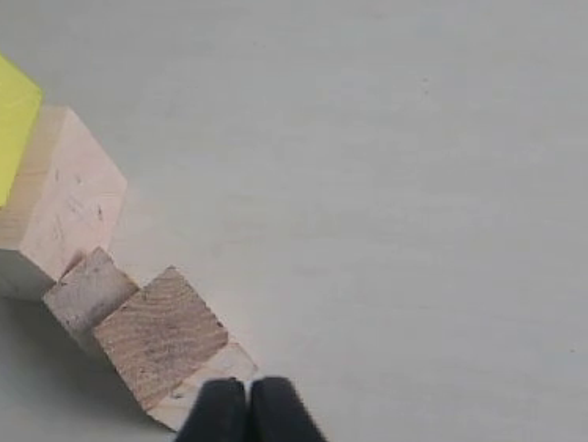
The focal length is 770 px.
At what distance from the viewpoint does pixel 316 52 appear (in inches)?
18.04

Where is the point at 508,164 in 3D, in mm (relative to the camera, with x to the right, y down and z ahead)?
(108, -29, 403)

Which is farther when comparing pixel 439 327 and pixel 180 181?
pixel 180 181

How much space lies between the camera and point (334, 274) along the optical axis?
1.291 ft

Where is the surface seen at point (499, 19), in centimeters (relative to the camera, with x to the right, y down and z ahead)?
(11.4, -11.2, 44.4)

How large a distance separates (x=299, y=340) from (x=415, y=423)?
0.067 metres

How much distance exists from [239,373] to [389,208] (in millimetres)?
116

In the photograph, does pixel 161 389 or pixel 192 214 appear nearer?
pixel 161 389

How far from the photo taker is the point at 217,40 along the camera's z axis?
0.477 m

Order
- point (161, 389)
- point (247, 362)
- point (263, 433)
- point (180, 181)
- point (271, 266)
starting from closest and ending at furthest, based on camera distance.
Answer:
point (263, 433) → point (161, 389) → point (247, 362) → point (271, 266) → point (180, 181)

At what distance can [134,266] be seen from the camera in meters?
0.417

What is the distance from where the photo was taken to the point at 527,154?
0.403m

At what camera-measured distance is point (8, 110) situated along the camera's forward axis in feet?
1.112

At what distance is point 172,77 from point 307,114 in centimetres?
9.2

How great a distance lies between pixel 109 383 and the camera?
390 millimetres

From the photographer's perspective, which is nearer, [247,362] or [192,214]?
[247,362]

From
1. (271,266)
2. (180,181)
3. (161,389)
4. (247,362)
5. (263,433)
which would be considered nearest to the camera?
(263,433)

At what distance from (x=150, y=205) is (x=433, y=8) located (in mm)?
199

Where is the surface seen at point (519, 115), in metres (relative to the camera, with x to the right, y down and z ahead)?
(0.117, -0.055, 0.415)

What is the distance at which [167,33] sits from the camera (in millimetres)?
487

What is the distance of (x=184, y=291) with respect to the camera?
34.7 centimetres

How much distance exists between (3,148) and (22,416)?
0.143 meters

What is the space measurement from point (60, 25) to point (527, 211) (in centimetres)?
32.0
